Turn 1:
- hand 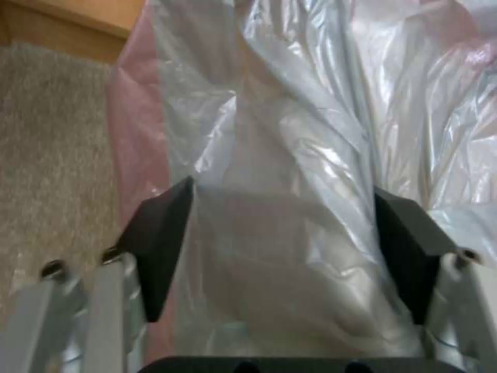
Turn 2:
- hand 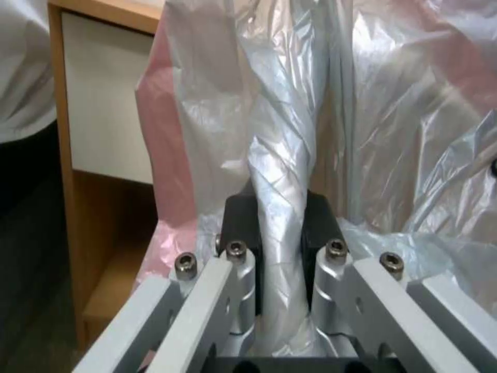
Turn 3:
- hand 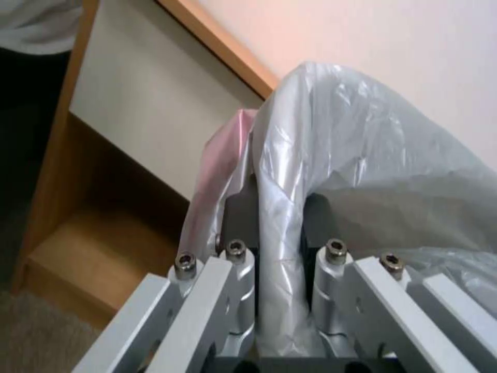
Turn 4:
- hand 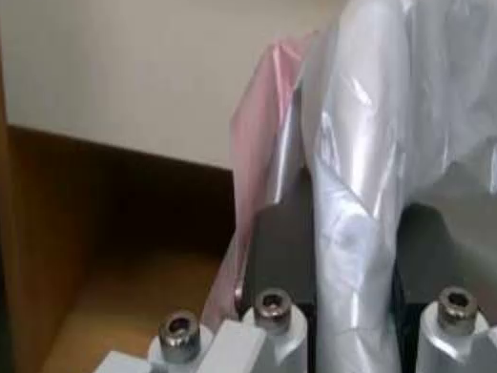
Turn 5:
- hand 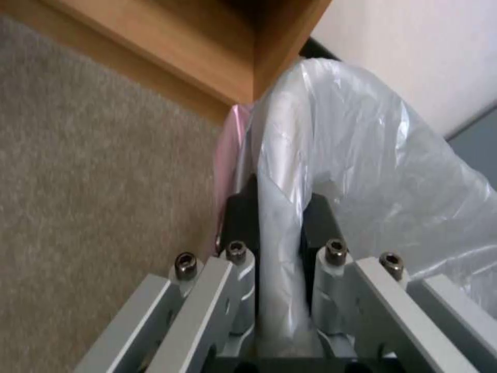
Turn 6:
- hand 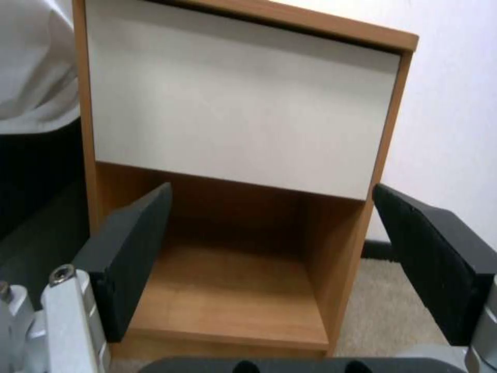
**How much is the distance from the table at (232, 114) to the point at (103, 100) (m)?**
~0.165 meters

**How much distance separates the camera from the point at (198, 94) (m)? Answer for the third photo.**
~0.320 meters

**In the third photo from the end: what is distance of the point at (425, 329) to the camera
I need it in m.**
~0.088 meters

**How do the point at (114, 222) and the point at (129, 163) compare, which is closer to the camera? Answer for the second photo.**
the point at (129, 163)

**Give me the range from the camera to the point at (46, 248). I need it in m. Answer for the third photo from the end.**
~0.469 meters

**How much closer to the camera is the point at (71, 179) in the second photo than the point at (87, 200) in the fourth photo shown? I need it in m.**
0.189 meters

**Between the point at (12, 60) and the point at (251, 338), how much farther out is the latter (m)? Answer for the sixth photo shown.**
~0.165 meters

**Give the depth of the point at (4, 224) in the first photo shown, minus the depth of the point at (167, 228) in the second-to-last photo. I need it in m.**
-0.102 meters

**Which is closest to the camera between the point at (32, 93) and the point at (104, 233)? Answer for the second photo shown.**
the point at (32, 93)

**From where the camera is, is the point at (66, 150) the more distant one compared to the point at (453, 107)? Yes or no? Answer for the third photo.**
no

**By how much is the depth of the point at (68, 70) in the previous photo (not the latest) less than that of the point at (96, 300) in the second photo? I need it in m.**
0.074 meters

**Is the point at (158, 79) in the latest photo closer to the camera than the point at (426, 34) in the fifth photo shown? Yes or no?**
yes

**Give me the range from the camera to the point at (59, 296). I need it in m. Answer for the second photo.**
~0.520 meters

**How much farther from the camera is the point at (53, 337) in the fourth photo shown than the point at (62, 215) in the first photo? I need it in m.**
0.181 meters

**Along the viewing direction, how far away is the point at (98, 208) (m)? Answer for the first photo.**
~0.344 meters

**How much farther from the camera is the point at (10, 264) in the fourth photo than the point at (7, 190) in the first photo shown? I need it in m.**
0.111 meters

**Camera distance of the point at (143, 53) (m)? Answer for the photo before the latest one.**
~0.382 meters

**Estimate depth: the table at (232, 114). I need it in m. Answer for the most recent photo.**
~0.324 meters

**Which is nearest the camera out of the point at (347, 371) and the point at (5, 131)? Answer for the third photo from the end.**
the point at (347, 371)

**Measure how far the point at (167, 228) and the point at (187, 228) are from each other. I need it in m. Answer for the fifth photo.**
~0.033 meters

